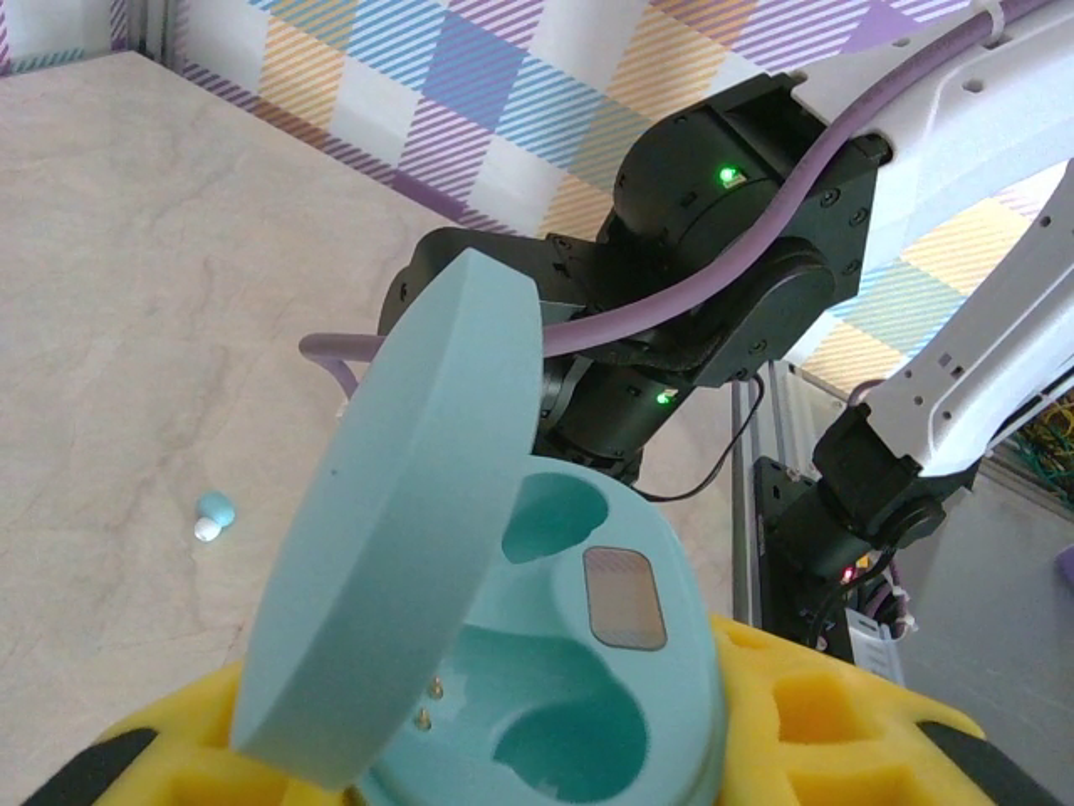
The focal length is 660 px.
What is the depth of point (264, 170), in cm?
61.2
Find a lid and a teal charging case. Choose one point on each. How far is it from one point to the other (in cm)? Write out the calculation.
Lid: pixel (390, 549), depth ≈ 5.0 cm
Teal charging case: pixel (482, 633), depth ≈ 7.0 cm
Difference across the image ≈ 1.5 cm
Depth difference = 7.0 − 5.0 = 2.0 cm
Straight-line distance = √(difference across the image² + depth difference²) = √(1.5² + 2.0²) = 2.5 cm
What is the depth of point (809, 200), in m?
0.194
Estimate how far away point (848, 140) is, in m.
0.201
